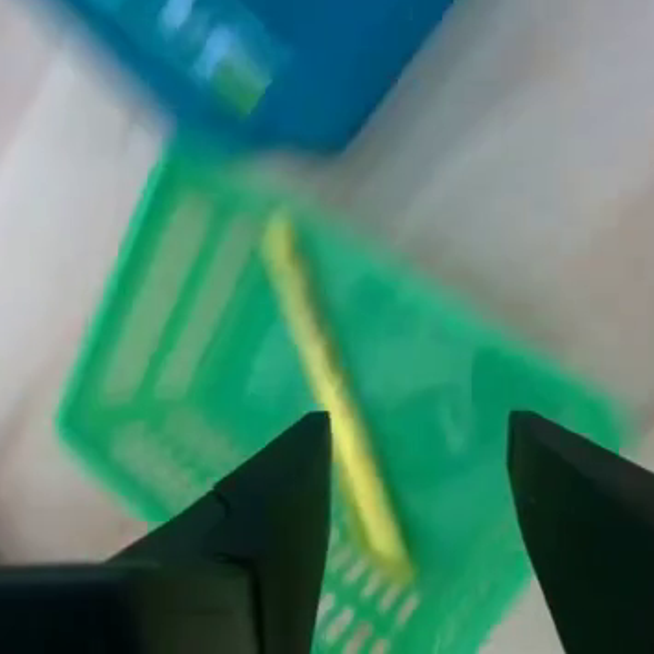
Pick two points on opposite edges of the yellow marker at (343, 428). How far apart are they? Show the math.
Actual size ≈ 14.2 cm
Edge pixels: (272, 220), (394, 578)
Apparent size = sqrt((394 - 272)^2 + (578 - 220)^2) = 378 px
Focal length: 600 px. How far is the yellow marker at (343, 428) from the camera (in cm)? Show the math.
Depth = focal length * actual size / apparent size = 600 * 14.2 / 378 = 22.5 cm
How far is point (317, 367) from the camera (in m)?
0.223
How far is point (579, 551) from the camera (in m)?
0.079
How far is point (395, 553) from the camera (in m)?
0.219
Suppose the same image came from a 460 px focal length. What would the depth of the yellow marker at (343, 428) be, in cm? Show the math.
Depth = focal length * actual size / apparent size = 460 * 14.2 / 378 = 17.3 cm
